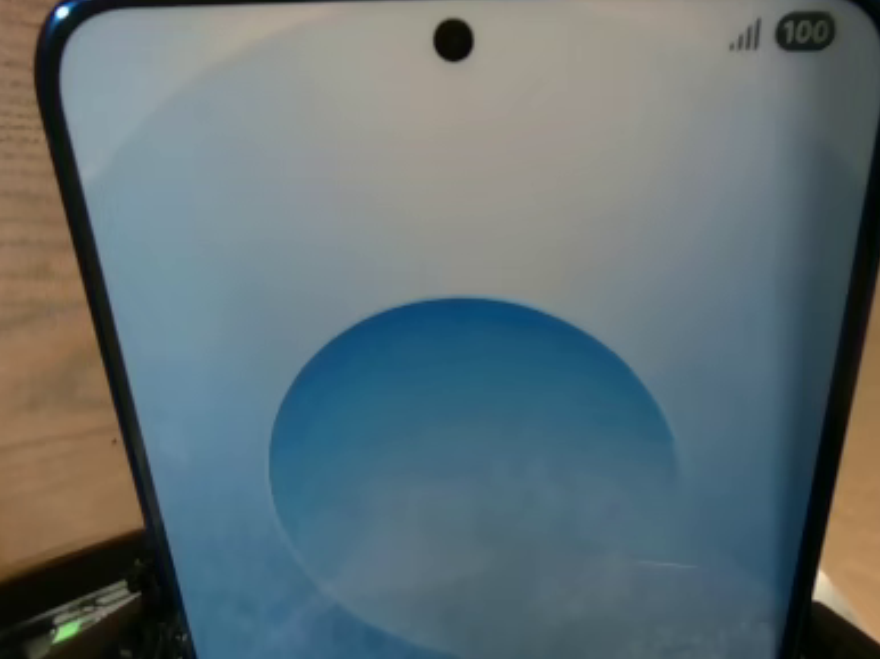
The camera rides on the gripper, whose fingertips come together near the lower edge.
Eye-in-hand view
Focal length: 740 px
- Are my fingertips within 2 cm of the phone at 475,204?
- no
